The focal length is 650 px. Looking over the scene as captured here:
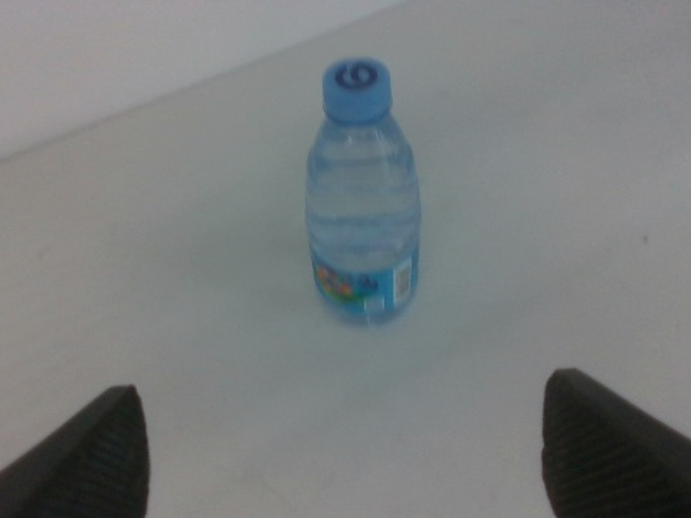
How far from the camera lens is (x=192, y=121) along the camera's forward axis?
21.89 inches

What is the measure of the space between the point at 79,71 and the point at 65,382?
0.849 ft

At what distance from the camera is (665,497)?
0.269ft

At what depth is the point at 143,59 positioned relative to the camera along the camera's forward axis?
1.760ft

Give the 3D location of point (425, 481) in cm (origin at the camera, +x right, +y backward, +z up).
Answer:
(4.1, -33.6, -11.4)

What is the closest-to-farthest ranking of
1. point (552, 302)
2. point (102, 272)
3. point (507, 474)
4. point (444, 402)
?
1. point (507, 474)
2. point (444, 402)
3. point (552, 302)
4. point (102, 272)

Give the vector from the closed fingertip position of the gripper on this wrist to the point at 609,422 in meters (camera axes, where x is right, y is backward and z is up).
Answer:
(0.037, 0.023, 0.007)

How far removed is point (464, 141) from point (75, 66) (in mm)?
311

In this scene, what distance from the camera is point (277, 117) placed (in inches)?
21.76

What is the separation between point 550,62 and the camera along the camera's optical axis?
1.897ft

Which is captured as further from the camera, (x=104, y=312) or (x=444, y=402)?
(x=104, y=312)

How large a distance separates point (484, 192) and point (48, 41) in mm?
343

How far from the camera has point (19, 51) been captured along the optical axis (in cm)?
48.0

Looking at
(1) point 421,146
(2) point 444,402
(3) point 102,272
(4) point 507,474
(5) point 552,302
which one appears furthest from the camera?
(1) point 421,146

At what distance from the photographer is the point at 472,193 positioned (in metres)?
0.47

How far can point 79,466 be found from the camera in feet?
0.29

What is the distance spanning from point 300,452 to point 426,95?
334 millimetres

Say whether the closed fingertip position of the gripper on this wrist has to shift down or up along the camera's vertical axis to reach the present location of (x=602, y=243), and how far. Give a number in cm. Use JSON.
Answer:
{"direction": "up", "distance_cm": 4.1}

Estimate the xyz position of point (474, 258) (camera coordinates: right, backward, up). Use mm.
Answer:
(85, -435, 0)

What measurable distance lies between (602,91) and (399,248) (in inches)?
11.75

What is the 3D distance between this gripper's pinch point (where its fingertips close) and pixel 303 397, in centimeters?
25.9

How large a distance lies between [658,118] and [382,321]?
0.29 meters

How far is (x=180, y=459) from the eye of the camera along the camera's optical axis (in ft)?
1.15

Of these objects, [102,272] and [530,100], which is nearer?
[102,272]

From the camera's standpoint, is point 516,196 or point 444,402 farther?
point 516,196

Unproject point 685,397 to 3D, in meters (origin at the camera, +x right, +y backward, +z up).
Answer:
(0.184, -0.359, -0.075)

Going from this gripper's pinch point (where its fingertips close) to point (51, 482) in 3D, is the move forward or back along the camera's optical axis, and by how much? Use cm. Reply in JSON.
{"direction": "back", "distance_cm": 3.7}
